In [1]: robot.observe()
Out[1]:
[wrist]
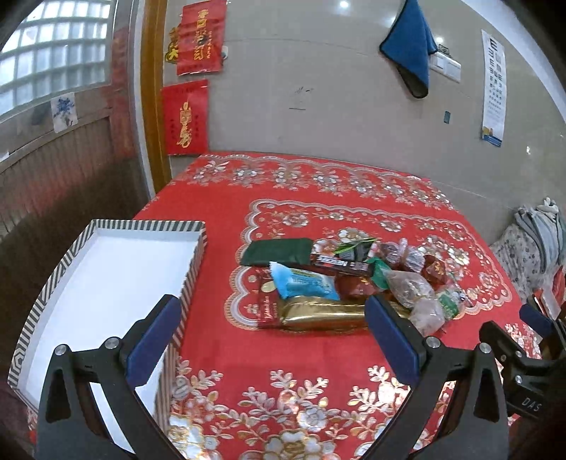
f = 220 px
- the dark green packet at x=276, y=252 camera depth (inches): 11.5
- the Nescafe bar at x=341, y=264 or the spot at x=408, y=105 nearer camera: Nescafe bar at x=341, y=264
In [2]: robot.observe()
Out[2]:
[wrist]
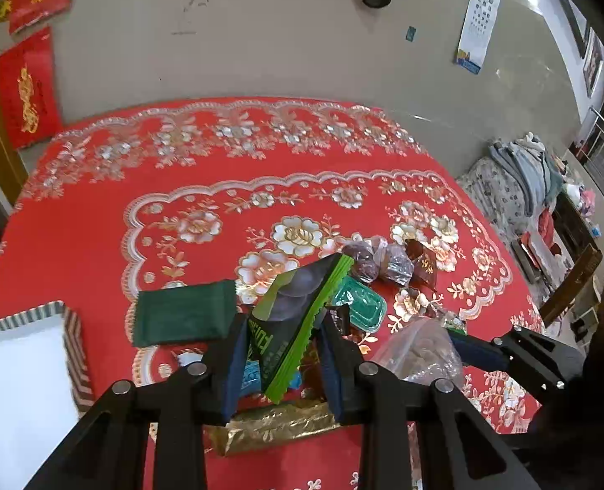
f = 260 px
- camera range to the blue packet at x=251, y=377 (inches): 6.2
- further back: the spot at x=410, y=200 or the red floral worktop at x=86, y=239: spot at x=410, y=200
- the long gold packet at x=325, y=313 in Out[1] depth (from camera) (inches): 8.2
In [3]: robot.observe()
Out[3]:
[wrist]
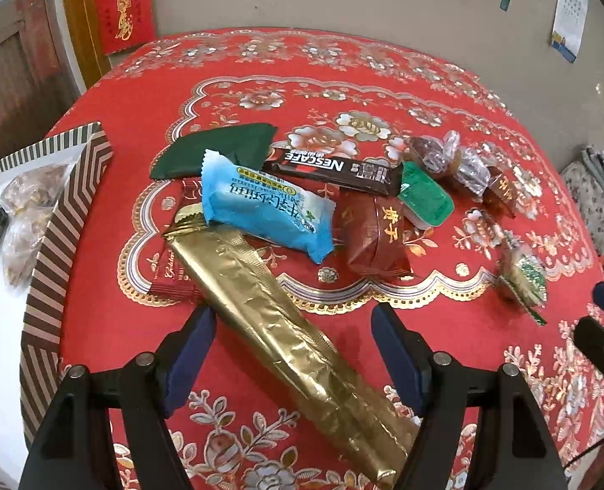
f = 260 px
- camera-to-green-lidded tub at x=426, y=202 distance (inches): 6.6
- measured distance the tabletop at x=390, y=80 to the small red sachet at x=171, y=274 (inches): 15.0
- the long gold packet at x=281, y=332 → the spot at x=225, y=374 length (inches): 1.8
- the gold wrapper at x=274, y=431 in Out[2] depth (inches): 5.5
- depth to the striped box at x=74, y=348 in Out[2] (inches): 5.1
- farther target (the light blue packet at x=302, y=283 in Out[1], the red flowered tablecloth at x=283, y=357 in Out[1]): light blue packet
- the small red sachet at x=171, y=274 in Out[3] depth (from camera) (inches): 5.3
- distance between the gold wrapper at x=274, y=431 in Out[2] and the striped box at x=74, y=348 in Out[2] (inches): 6.6
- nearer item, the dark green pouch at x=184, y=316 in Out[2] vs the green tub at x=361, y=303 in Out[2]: dark green pouch
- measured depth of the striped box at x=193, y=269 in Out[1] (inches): 9.7
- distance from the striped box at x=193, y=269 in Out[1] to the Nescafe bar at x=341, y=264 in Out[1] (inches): 7.1
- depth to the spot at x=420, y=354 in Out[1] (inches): 2.2
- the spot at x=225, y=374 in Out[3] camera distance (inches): 4.6
